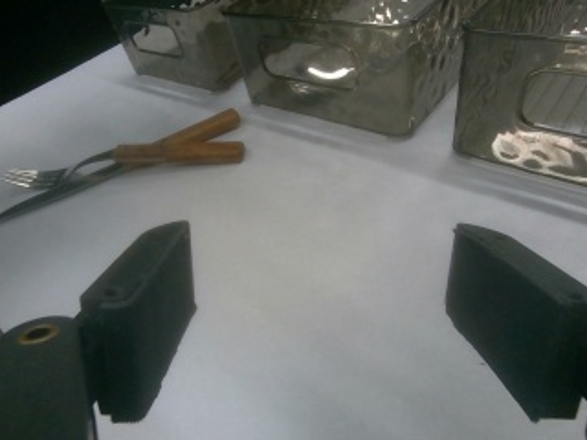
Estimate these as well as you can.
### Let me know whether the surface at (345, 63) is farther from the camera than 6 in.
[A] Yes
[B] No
A

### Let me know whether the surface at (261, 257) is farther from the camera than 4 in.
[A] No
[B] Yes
B

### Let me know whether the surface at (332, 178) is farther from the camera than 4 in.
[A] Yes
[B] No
A

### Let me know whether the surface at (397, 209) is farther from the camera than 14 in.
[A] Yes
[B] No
B

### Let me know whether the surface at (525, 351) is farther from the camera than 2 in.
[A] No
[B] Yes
B

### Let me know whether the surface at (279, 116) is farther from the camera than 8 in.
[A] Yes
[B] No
A

